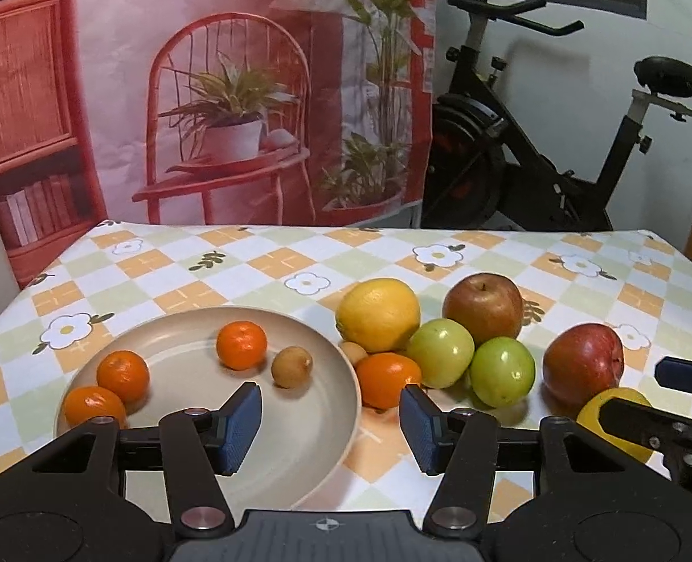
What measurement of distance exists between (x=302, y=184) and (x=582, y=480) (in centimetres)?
103.9

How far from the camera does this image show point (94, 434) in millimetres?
80

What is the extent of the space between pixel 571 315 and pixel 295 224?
31.99 inches

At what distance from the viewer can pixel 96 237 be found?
509 millimetres

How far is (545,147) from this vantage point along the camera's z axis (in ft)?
4.587

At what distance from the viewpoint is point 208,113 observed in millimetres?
798

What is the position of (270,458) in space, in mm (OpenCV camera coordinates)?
(-43, 104, 232)

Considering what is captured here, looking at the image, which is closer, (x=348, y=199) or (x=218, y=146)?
(x=218, y=146)

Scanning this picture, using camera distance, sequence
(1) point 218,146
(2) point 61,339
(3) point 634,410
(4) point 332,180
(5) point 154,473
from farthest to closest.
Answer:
(4) point 332,180 → (1) point 218,146 → (2) point 61,339 → (5) point 154,473 → (3) point 634,410

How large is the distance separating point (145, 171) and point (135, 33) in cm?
27.7

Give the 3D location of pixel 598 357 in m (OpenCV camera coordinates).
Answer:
(0.164, 0.048, 0.237)

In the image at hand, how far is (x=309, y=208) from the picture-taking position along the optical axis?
3.609ft

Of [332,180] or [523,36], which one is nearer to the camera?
[332,180]

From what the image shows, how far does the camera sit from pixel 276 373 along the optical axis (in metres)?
0.271

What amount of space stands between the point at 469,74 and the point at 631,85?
57.3 centimetres

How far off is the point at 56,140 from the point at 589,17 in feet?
5.157

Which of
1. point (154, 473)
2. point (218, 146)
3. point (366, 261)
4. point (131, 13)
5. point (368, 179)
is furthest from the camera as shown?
point (368, 179)

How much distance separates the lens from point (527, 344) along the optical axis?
0.332 metres

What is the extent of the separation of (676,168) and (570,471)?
59.48 inches

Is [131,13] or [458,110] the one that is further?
[458,110]

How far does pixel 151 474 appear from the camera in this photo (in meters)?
0.214

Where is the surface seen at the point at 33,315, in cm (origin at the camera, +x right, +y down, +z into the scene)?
(-31.6, 3.3, 34.7)

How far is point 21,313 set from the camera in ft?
1.143
